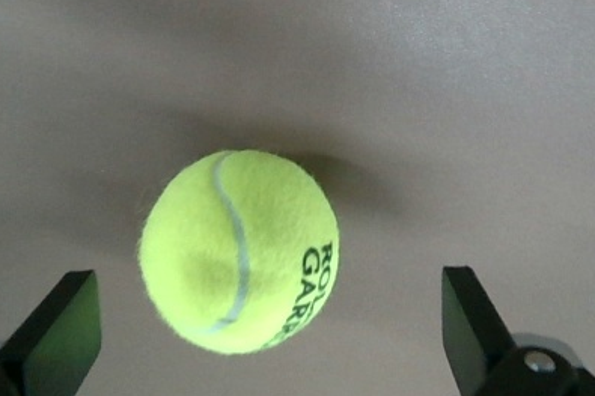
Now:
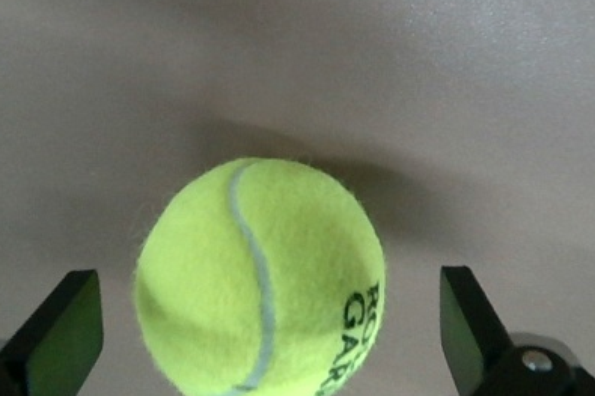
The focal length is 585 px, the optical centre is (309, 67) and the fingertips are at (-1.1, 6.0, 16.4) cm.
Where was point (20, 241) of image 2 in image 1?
[19, 226]
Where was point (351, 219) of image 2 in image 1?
[309, 193]
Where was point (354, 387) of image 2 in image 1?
[322, 335]
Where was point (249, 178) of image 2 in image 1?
[228, 163]
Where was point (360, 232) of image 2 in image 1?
[317, 203]
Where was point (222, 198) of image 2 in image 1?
[207, 178]
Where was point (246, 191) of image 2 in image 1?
[226, 173]
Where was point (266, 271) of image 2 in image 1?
[242, 230]
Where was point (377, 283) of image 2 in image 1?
[330, 243]
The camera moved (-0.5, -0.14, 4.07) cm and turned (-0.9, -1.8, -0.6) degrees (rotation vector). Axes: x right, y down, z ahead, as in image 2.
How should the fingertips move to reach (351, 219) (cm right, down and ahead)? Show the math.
In image 1: (309, 193)
Lens distortion: small
Corrected for the turn = (309, 193) rotated by (0.9, 1.8, 0.6) degrees = (326, 184)
Parallax in y = 184 - 219 = -35 px
Pixels from centre = 184 - 67 = 117 px
Depth = (focal length · move down - pixels from centre · move ahead) / parallax = (585 · (-0.14) - 117 · 4.07) / (-35) = (-81.9 - 476.19) / (-35) = -558.09 / (-35) = 15.9 cm
Right of the camera = (x - centre x) · depth / focal length = (351 - 309) · 15.9 / 585 = 1.1 cm
Down from the camera = (y - centre y) · depth / focal length = (219 - 67) · 15.9 / 585 = 4.1 cm
From the fingertips = (right, down, depth) - fingertips = (1.1, 4.1, 15.9) - (-1.1, 6.0, 16.4) = (2.2, -1.9, -0.5) cm
Between the fingers? no
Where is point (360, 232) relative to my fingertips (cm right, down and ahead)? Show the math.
In image 1: (317, 203)
Lens distortion: small
Corrected for the turn = (317, 203) rotated by (0.9, 1.8, 0.6) degrees = (334, 194)
Parallax in y = 194 - 232 = -38 px
Pixels from centre = 194 - 67 = 127 px
Depth = (focal length · move down - pixels from centre · move ahead) / parallax = (585 · (-0.14) - 127 · 4.07) / (-38) = (-81.9 - 516.89) / (-38) = -598.79 / (-38) = 15.8 cm
Right of the camera = (x - centre x) · depth / focal length = (360 - 309) · 15.8 / 585 = 1.4 cm
Down from the camera = (y - centre y) · depth / focal length = (232 - 67) · 15.8 / 585 = 4.5 cm
From the fingertips = (right, down, depth) - fingertips = (1.4, 4.5, 15.8) - (-1.1, 6.0, 16.4) = (2.5, -1.5, -0.6) cm
Between the fingers? maybe
